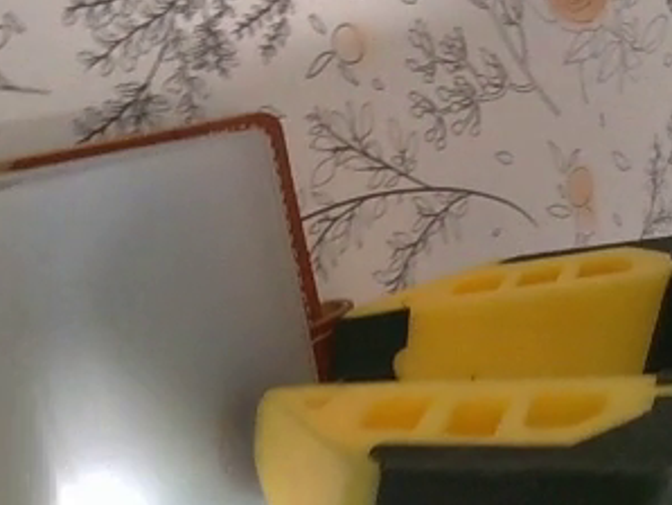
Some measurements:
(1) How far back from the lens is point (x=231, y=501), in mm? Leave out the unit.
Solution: 144
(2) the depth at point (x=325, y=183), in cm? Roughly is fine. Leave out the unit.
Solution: 19
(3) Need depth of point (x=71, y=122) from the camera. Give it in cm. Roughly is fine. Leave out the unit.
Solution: 15
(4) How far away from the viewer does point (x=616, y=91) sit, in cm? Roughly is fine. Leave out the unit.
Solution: 27
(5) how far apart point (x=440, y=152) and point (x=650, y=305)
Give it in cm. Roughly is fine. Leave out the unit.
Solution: 7
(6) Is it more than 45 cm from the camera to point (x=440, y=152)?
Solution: no
